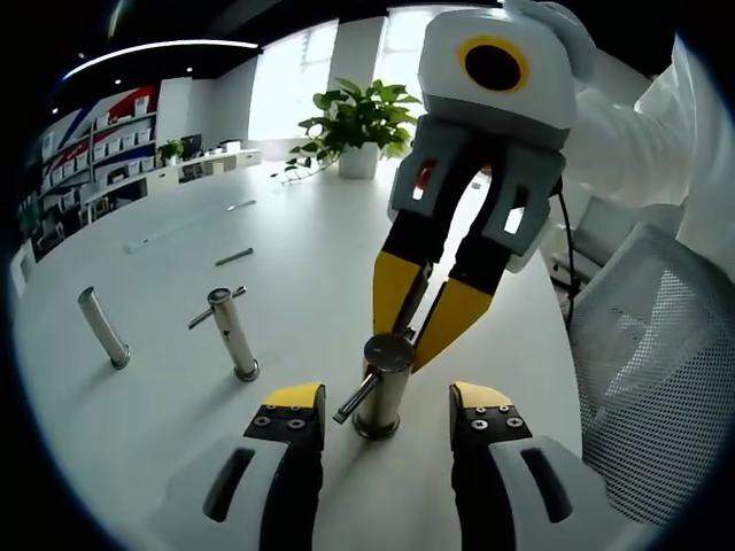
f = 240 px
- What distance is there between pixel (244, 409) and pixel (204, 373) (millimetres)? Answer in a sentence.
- The real-world distance between pixel (244, 409) and pixel (204, 373) is approximately 42 millimetres.
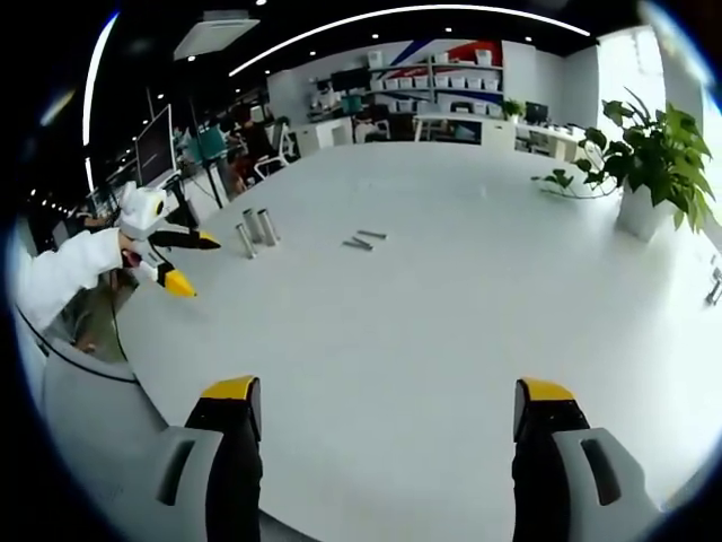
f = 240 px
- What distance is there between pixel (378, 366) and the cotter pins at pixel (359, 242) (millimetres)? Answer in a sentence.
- The real-world distance between pixel (378, 366) and the cotter pins at pixel (359, 242) is approximately 206 millimetres.
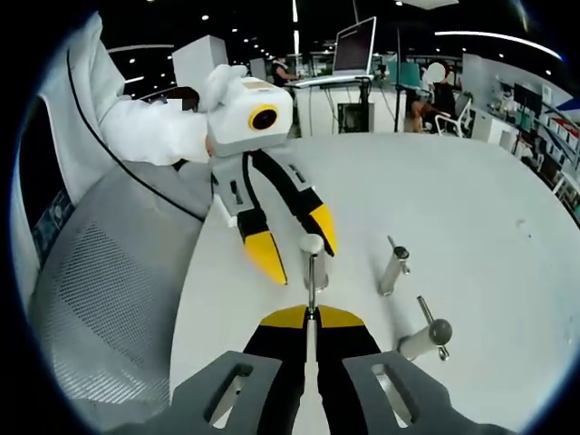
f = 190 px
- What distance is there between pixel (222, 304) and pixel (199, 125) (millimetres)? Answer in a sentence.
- The real-world distance between pixel (222, 304) and pixel (199, 125) is approximately 201 millimetres.
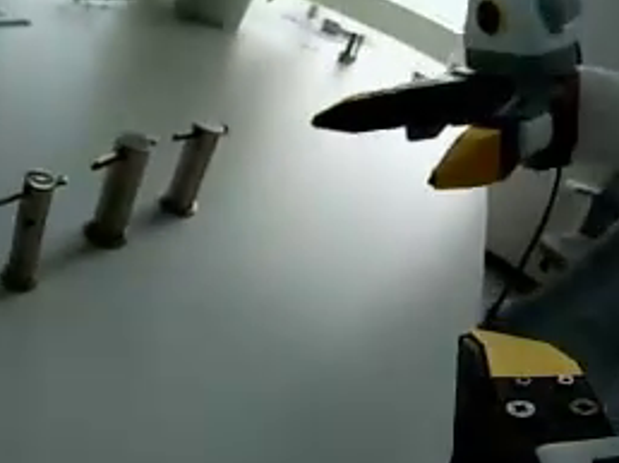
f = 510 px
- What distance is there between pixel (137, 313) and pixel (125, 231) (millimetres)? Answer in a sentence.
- The real-world distance between pixel (137, 313) and pixel (125, 231) is approximately 66 millimetres.
